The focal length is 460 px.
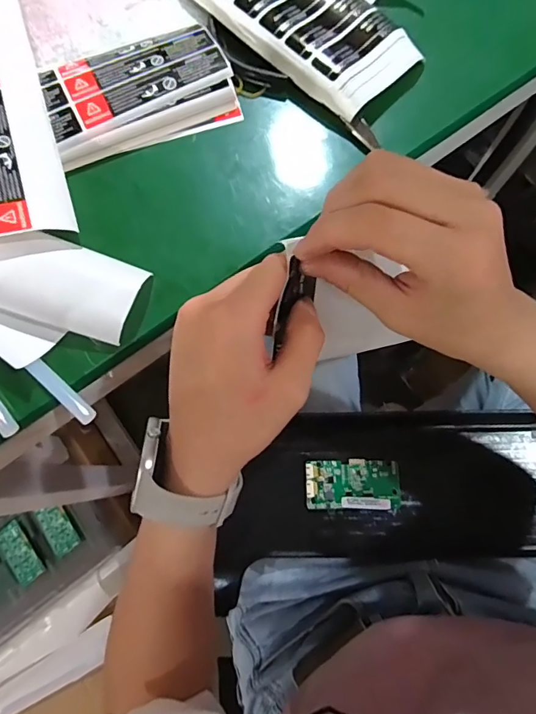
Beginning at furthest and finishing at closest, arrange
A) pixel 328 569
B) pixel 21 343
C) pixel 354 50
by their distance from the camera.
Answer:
pixel 328 569, pixel 354 50, pixel 21 343

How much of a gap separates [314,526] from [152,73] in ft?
1.466

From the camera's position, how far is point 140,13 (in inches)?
15.15

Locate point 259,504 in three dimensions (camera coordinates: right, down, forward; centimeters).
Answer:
(-0.9, 15.7, 48.8)

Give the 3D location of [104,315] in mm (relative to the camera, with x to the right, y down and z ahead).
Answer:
(-113, -29, 316)

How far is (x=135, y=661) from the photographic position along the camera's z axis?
0.929ft

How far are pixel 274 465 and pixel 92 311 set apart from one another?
0.268 m

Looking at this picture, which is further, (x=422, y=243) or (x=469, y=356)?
(x=469, y=356)

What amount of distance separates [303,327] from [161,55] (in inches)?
10.80

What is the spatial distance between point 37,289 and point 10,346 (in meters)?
0.043

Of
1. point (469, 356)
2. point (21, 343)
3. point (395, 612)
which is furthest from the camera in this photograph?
point (395, 612)

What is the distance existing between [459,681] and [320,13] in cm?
47.1

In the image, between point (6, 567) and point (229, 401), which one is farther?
point (6, 567)

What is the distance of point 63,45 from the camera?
38.0cm

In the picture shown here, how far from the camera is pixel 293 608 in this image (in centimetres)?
44.2

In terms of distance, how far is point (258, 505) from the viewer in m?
0.488

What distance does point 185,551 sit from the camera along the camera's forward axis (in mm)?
251

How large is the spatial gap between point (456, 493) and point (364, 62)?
17.14 inches

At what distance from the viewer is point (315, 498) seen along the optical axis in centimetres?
46.8

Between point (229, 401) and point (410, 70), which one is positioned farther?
point (410, 70)

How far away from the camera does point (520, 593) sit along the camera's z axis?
0.427 metres

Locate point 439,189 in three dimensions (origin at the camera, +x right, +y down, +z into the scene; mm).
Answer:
(74, -72, 197)

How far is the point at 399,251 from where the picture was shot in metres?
0.192
